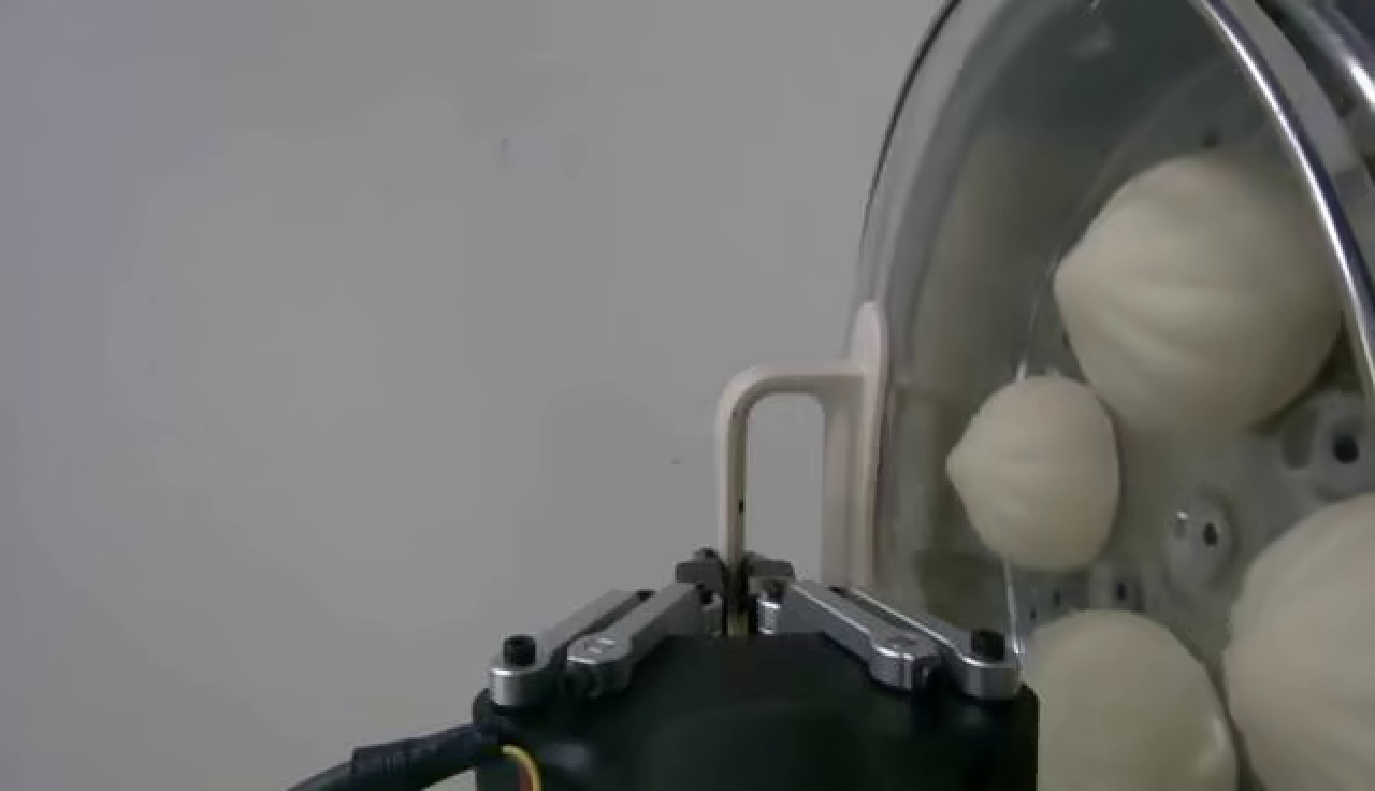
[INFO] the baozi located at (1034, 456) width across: 6.3 cm
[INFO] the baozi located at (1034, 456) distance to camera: 26.0 cm
